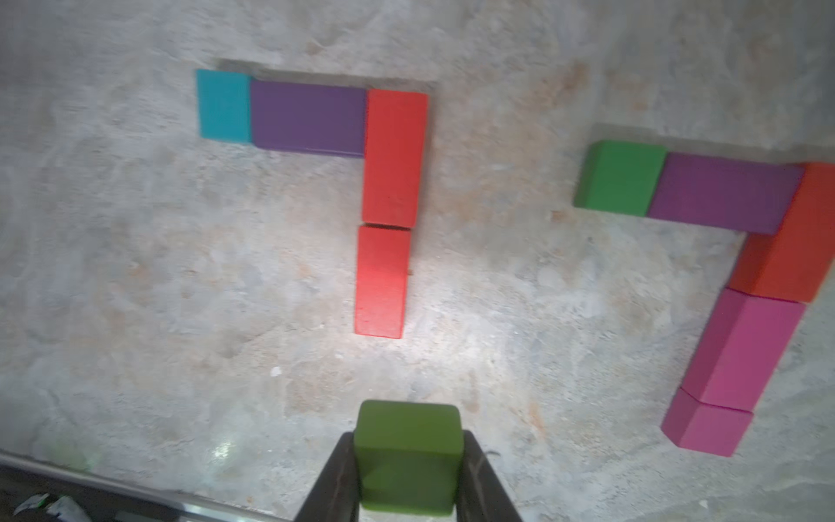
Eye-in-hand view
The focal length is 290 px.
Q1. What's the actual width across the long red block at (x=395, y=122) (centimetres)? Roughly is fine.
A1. The real width of the long red block at (x=395, y=122) is roughly 3cm.

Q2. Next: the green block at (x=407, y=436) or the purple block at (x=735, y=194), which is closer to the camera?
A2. Out of the green block at (x=407, y=436) and the purple block at (x=735, y=194), closest to the camera is the green block.

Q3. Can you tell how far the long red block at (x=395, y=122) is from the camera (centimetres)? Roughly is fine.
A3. From where the picture was taken, the long red block at (x=395, y=122) is about 15cm away.

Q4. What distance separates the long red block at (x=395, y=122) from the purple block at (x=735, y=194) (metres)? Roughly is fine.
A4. The direct distance between the long red block at (x=395, y=122) and the purple block at (x=735, y=194) works out to 0.17m.

